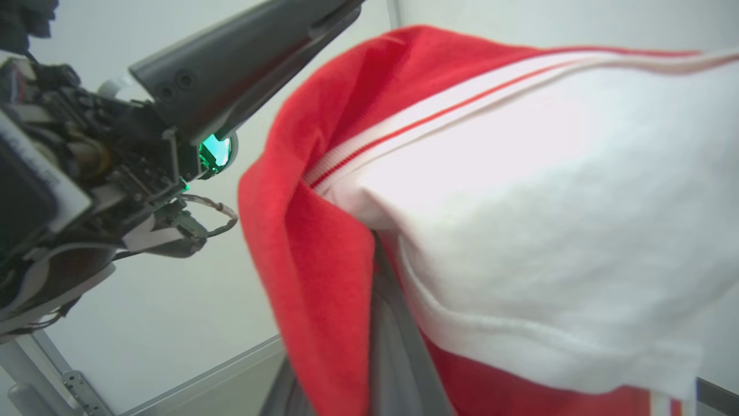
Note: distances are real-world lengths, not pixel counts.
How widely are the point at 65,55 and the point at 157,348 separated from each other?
24.53 inches

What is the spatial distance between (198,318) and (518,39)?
3.059ft

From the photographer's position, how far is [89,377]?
588 millimetres

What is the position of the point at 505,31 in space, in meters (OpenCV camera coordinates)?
(0.278, -0.406, 0.568)

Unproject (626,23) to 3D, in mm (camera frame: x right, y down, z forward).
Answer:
(394, -316, 409)

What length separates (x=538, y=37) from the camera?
521 mm

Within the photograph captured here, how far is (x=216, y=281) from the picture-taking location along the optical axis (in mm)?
670

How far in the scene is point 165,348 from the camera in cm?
65.9

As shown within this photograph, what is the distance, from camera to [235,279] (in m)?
0.685

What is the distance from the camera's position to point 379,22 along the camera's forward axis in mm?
746

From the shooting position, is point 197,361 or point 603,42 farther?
point 197,361

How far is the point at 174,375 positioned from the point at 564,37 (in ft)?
3.583

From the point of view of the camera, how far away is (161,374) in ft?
2.178

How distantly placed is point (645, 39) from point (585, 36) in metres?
0.089

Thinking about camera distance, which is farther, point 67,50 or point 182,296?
point 182,296

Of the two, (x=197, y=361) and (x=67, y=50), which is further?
(x=197, y=361)

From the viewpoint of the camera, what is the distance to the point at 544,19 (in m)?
0.502

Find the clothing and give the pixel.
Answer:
[519, 219]
